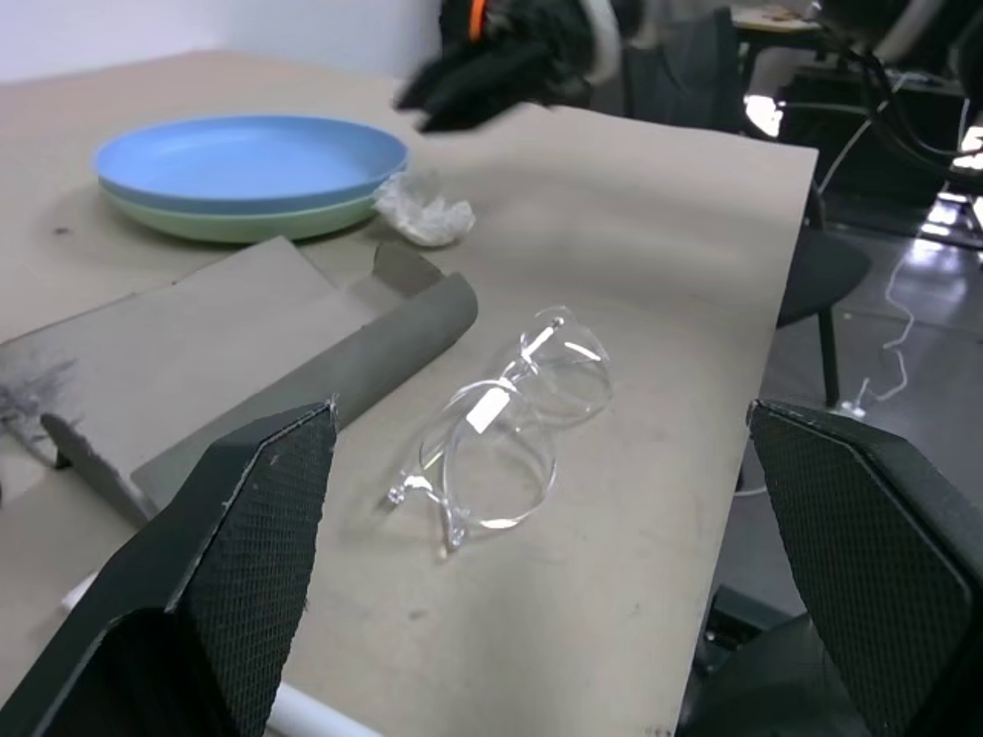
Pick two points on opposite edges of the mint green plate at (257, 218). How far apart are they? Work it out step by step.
True size ~ 13.7 cm
Edge pixels: (126, 216), (359, 221)
Apparent size = sqrt((359 - 126)**2 + (221 - 216)**2) = 233 px
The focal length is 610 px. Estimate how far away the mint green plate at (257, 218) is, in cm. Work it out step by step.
Depth = focal length * true size / apparent size = 610 * 13.7 / 233 = 35.9 cm
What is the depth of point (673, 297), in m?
0.34
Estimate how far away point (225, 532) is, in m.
0.06
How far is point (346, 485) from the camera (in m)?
0.21
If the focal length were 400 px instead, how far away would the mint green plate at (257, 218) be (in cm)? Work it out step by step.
Depth = focal length * true size / apparent size = 400 * 13.7 / 233 = 23.5 cm
